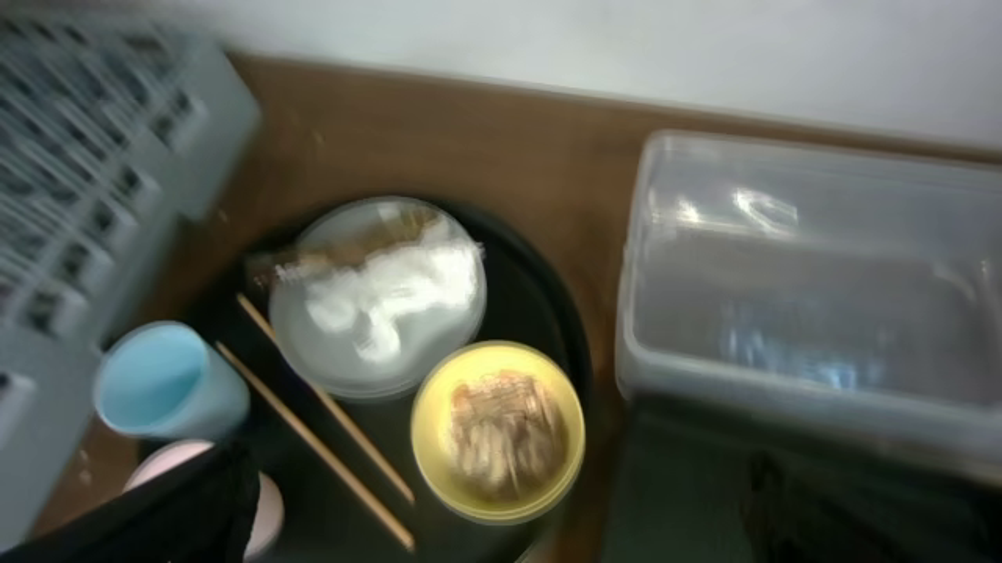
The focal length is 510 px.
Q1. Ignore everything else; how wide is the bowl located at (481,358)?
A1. 12 cm.

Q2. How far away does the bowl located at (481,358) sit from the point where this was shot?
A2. 39 cm.

